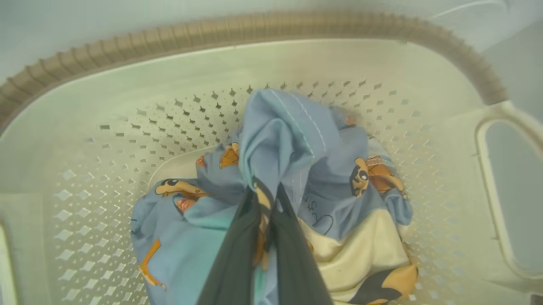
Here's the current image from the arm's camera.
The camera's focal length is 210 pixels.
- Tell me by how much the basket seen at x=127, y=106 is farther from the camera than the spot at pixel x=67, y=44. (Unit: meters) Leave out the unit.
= 0.04
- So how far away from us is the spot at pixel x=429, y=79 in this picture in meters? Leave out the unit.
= 0.12
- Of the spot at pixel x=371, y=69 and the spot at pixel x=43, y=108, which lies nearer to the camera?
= spot at pixel x=43, y=108
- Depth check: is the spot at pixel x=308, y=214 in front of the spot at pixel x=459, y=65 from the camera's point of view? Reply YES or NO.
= NO.
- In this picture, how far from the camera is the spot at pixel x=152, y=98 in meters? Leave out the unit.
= 0.12
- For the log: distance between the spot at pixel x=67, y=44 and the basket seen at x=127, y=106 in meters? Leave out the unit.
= 0.04
